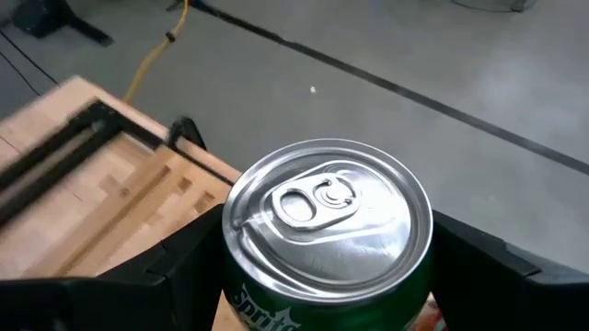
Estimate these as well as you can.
Given 2.8 metres, is pixel x=530, y=76 nearer the camera than that?
1: Yes 2: No
1
Estimate the true distance between pixel x=530, y=76 and pixel x=252, y=313.
1: 2.3 metres 2: 1.3 metres
1
Depth of pixel x=398, y=46 from the viewer?
1: 2.0 metres 2: 4.3 metres 3: 2.9 metres
1
Report the depth value at pixel x=449, y=145.
1: 1.0 metres 2: 2.3 metres 3: 1.5 metres
3
